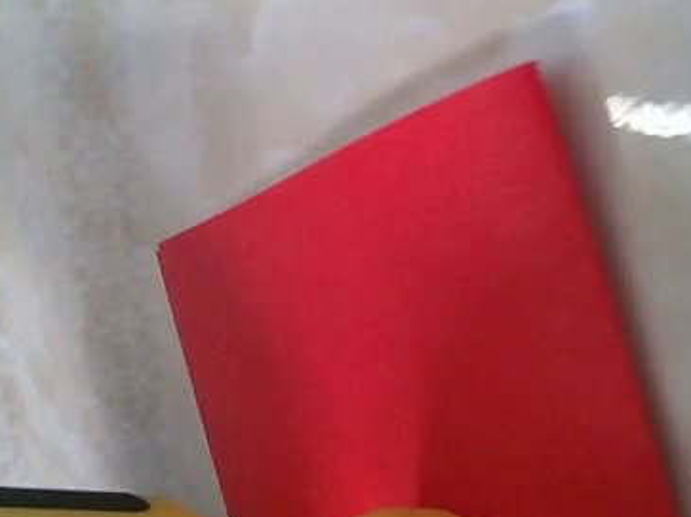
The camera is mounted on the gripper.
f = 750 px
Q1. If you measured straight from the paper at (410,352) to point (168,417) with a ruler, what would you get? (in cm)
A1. Looks like 8.1 centimetres.

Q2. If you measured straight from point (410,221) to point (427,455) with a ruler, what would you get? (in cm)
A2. Looks like 2.8 centimetres.

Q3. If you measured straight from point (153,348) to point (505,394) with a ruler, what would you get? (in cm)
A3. Looks like 9.2 centimetres.

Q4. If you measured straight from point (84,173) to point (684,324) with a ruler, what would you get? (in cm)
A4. Looks like 13.0 centimetres.

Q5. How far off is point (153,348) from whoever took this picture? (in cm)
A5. Point (153,348) sits about 15.1 centimetres away.

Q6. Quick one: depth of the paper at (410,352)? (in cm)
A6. It's about 8.6 centimetres away.

